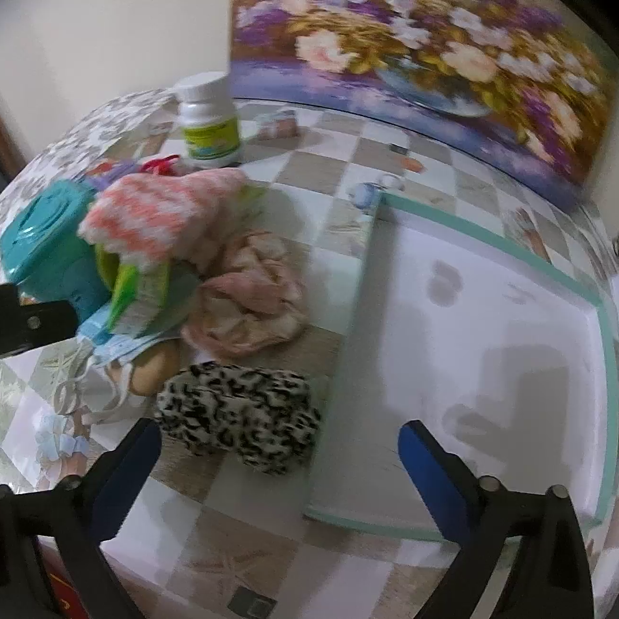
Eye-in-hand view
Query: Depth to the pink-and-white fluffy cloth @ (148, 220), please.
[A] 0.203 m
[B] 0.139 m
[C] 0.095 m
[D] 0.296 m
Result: B
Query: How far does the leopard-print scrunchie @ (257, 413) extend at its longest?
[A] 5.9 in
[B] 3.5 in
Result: B
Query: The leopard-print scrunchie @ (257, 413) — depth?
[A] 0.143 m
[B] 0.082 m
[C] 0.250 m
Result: A
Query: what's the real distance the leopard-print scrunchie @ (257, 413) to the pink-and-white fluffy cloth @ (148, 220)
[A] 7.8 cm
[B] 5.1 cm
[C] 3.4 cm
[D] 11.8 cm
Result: D
